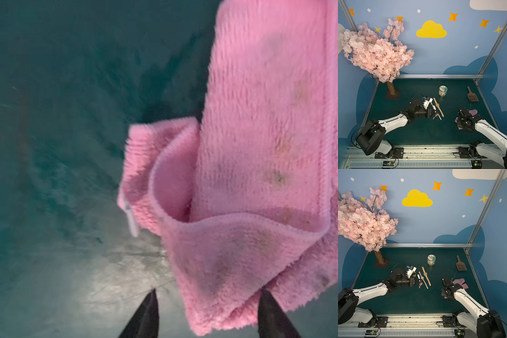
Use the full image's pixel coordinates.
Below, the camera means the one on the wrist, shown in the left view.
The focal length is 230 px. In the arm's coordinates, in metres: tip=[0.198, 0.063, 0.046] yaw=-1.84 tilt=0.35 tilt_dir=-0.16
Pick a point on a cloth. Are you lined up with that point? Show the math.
Cloth: at (283, 147)
Spot straight below the gripper: (205, 295)
Gap right in the picture ≈ 0.035 m
Gap up in the picture ≈ 0.062 m
Picture right, in the arm's axes = (cos(yaw), sin(yaw)) = (cos(-1.84), sin(-1.84)) = (-0.266, -0.964)
Picture up, in the arm's axes = (-sin(yaw), cos(yaw)) = (0.964, -0.266)
Move = gap right · picture right + gap up · picture up = 0.035 · (-0.266, -0.964) + 0.062 · (0.964, -0.266) = (0.050, -0.050) m
New position = tip + move = (0.198, 0.063) + (0.050, -0.050) = (0.248, 0.013) m
Length of the move = √(0.050² + (-0.050)²) = 0.071 m
Lined up (within 0.02 m)? 0.071 ≥ 0.02, so no
